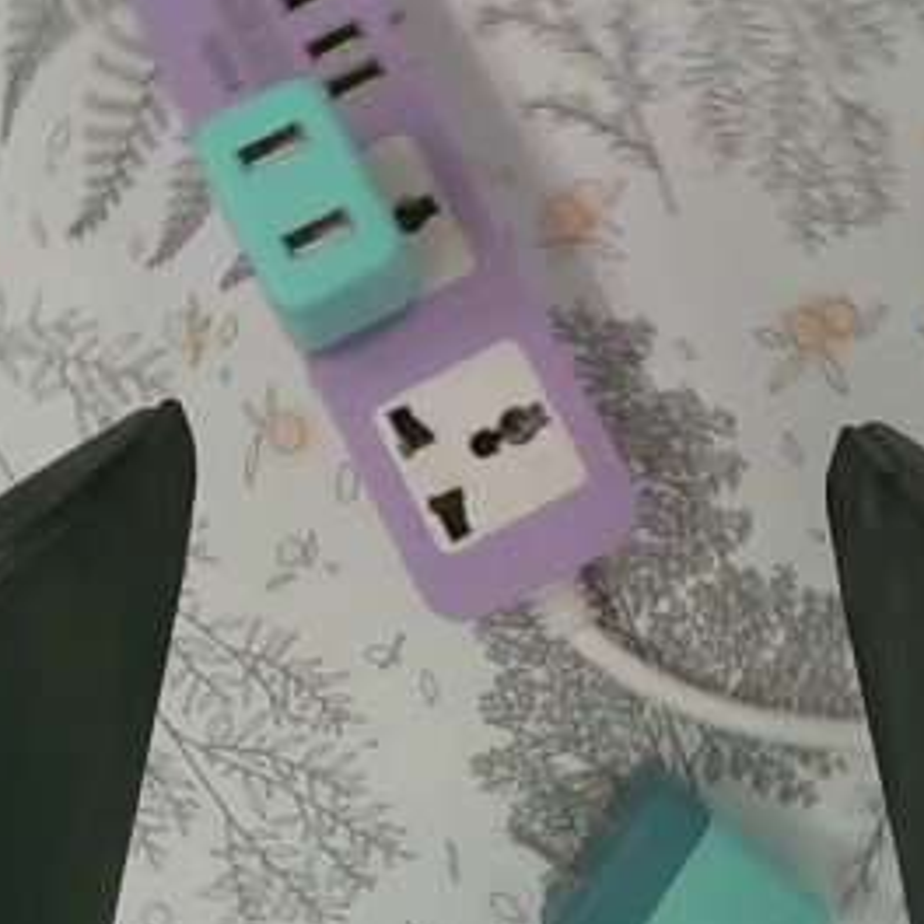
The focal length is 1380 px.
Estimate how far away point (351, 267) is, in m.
0.240
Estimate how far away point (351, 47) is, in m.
0.301
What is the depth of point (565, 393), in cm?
28.3
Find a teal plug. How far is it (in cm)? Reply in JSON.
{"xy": [288, 180], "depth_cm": 24.2}
